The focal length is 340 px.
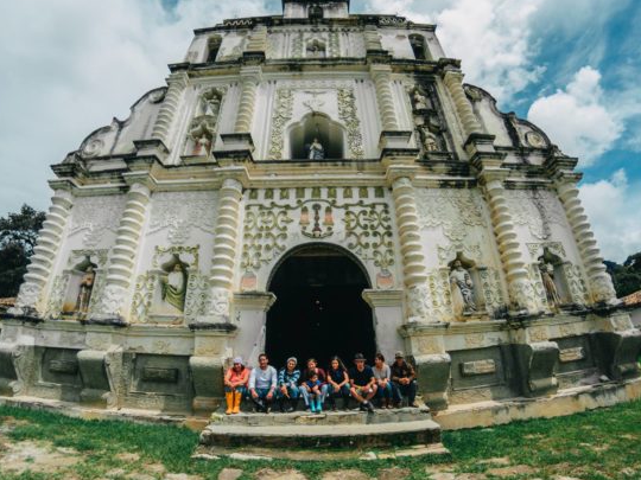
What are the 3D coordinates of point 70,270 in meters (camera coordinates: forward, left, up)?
(9.60, 6.89, -0.85)

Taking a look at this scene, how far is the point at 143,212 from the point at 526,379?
1098 centimetres

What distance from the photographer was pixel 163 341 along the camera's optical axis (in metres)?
8.42

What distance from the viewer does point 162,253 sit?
950 centimetres

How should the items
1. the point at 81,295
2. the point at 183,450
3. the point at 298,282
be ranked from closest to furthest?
the point at 183,450
the point at 81,295
the point at 298,282

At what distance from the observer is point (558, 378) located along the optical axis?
871cm

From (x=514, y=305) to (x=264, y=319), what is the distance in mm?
6508

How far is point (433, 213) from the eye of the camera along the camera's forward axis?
984 centimetres

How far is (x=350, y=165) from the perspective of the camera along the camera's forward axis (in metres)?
10.1

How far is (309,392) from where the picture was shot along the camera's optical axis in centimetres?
728

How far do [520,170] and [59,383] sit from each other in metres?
14.3

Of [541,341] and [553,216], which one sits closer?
[541,341]

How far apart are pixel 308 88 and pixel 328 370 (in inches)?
389

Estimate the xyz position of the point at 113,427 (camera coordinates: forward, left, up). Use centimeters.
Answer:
(696, 414, -375)

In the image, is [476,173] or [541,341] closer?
[541,341]

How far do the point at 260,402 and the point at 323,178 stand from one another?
238 inches

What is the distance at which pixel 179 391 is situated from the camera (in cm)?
802

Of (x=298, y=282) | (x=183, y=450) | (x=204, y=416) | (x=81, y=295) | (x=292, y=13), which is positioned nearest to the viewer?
(x=183, y=450)

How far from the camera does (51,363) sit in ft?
28.3

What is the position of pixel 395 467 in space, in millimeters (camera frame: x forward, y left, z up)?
(5152, -1150, -3441)

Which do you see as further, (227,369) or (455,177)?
(455,177)

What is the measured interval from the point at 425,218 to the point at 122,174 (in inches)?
347

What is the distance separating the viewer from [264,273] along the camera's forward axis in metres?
9.07
